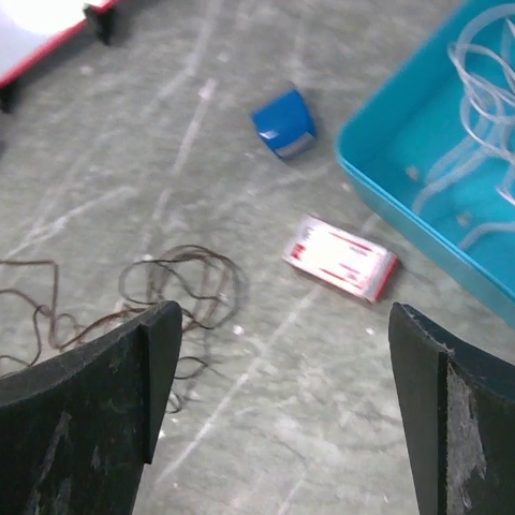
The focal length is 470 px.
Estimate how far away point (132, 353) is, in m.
0.106
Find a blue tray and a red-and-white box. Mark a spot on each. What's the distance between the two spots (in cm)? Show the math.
Blue tray: at (402, 131), depth ≈ 33.7 cm
Red-and-white box: at (333, 254), depth ≈ 31.4 cm
Difference in the image plane ≈ 10.4 cm
Depth difference = 33.7 - 31.4 = 2.3 cm
Straight-line distance = sqrt(difference in the image plane^2 + depth difference^2) = sqrt(10.4^2 + 2.3^2) = 10.7 cm
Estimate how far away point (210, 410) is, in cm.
32.9
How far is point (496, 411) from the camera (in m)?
0.067
